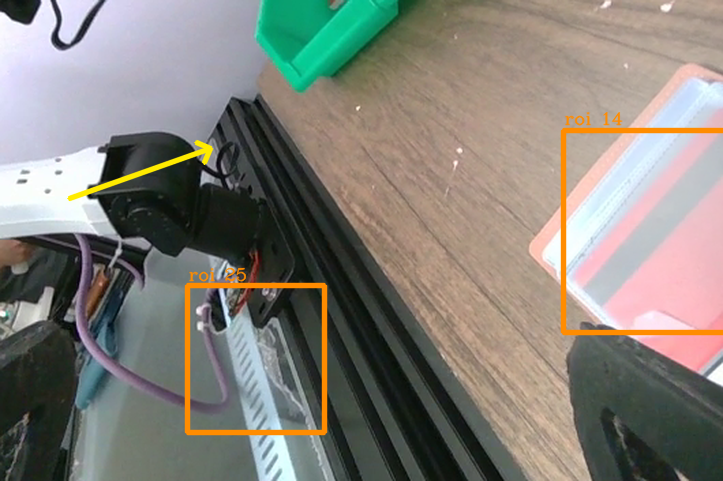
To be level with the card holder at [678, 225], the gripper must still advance 9.5 cm.
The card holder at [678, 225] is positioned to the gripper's right.
